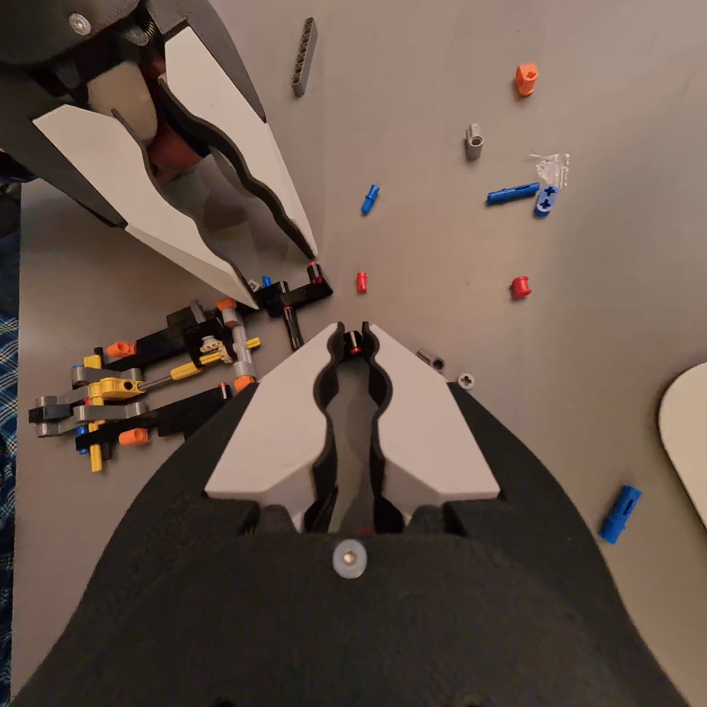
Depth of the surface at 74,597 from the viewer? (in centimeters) 16.8 centimeters
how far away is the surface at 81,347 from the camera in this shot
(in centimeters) 20.4 centimeters
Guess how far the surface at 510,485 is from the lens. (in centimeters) 6.5 centimeters
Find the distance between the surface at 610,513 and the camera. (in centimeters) 12.1 centimeters
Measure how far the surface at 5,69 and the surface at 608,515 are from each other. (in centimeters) 28.0 centimeters
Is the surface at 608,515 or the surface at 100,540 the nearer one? The surface at 608,515
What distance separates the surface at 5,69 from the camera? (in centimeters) 10.2 centimeters
